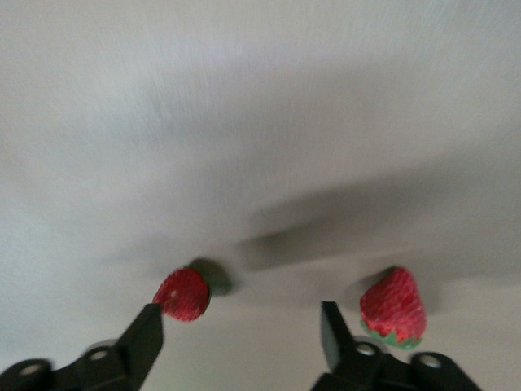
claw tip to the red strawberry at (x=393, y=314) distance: 3.0 in
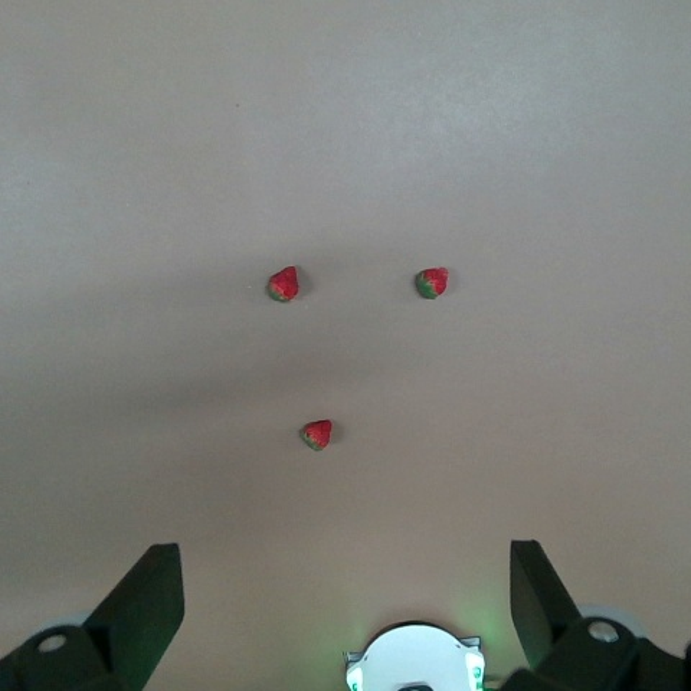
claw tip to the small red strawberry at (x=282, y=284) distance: 17.7 in
